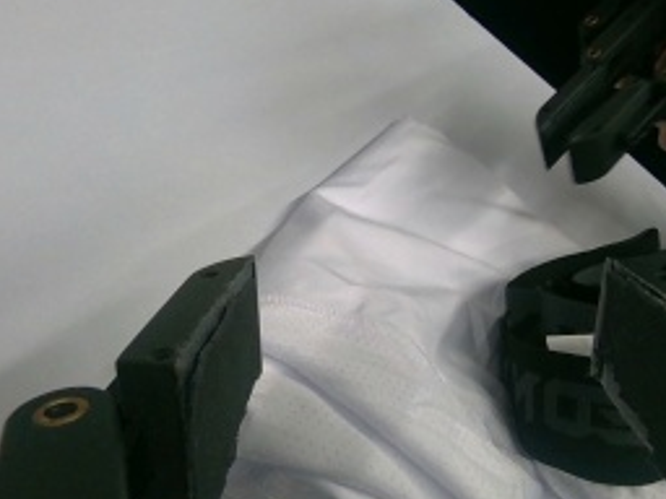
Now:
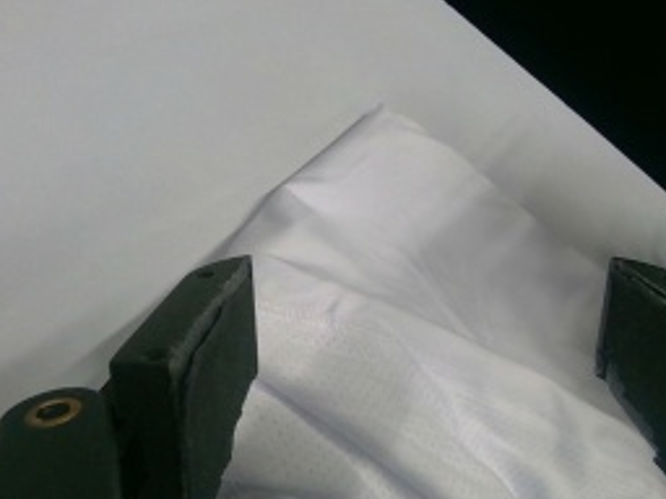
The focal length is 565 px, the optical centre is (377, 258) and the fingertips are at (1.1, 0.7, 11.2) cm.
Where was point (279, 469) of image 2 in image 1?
[307, 450]
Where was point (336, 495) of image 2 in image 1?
[366, 482]
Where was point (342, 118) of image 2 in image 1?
[369, 127]
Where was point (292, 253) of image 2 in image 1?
[321, 255]
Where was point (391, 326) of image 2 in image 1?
[410, 325]
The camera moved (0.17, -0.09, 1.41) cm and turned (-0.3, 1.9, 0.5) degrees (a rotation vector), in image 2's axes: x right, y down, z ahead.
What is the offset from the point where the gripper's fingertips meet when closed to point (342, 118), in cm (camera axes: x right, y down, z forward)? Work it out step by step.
Match in image 1: (369, 127)
Lens distortion: small
Without the rotation = (369, 127) rotated by (0.3, -1.9, -0.5) degrees = (349, 124)
Parallax in x = 349 - 342 = 7 px, too small to triangulate
Depth: about 26.5 cm
Right of the camera = (x - centre x) * depth / focal length = (342 - 377) * 26.5 / 565 = -1.6 cm
Down from the camera = (y - centre y) * depth / focal length = (118 - 258) * 26.5 / 565 = -6.6 cm
From the fingertips = (right, down, depth) - fingertips = (-1.6, -6.6, 26.5) - (1.1, 0.7, 11.2) = (-2.7, -7.3, 15.3) cm
Would the fingertips close on that exact spot? no
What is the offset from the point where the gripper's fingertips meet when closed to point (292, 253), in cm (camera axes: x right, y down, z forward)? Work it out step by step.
Match in image 1: (321, 255)
Lens distortion: small
Without the rotation = (321, 255) rotated by (0.3, -1.9, -0.5) degrees = (302, 253)
Parallax in x = 302 - 292 = 10 px
Pixels from centre = 302 - 377 = -75 px
Depth = (focal length * move right - pixels from centre * move ahead) / parallax = (565 * 0.17 - (-75) * 1.41) / 10 = (96.05 - (-105.75)) / 10 = 201.8 / 10 = 20.2 cm
Right of the camera = (x - centre x) * depth / focal length = (292 - 377) * 20.2 / 565 = -3.0 cm
Down from the camera = (y - centre y) * depth / focal length = (253 - 258) * 20.2 / 565 = -0.2 cm
From the fingertips = (right, down, depth) - fingertips = (-3.0, -0.2, 20.2) - (1.1, 0.7, 11.2) = (-4.1, -0.9, 9.0) cm
Would the fingertips close on that exact spot? no
